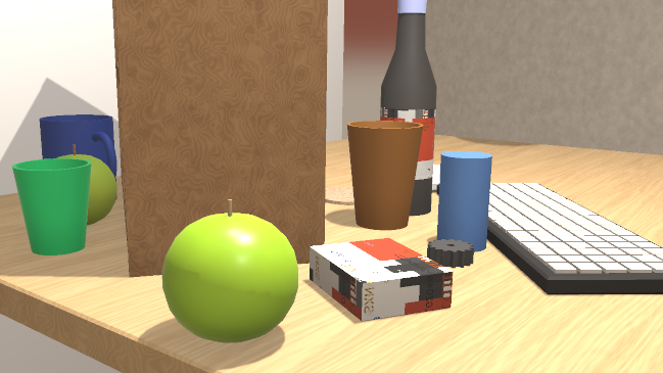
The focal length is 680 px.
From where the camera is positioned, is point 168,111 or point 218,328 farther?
point 168,111

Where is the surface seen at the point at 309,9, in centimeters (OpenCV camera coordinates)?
(-1.8, -13.7, 53.0)

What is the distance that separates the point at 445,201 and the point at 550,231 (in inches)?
3.91

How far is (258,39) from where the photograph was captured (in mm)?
522

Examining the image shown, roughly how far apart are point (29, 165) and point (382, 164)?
0.326 meters

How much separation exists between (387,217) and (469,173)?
0.111 m

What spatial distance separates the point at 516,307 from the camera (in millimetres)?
482

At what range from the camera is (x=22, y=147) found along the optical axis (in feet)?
3.243

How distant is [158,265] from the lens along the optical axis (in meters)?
0.531

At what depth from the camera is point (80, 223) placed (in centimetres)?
58.7

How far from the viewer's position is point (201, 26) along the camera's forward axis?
50.7 cm

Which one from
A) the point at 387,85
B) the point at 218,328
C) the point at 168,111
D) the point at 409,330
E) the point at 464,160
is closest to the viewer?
the point at 218,328

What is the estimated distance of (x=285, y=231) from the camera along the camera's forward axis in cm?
55.9

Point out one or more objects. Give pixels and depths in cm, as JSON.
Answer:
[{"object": "cup", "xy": [54, 203], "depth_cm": 56.5}, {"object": "cylinder", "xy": [464, 197], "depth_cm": 60.1}, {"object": "box", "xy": [380, 278], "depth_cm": 45.1}, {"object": "keyboard", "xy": [583, 247], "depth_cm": 57.2}]

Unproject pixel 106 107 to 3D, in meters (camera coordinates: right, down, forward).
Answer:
(-0.367, -0.128, 1.096)

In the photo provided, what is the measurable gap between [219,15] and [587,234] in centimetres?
37.0

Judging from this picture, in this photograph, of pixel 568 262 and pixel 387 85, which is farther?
pixel 387 85

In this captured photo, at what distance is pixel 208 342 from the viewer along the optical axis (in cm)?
41.1
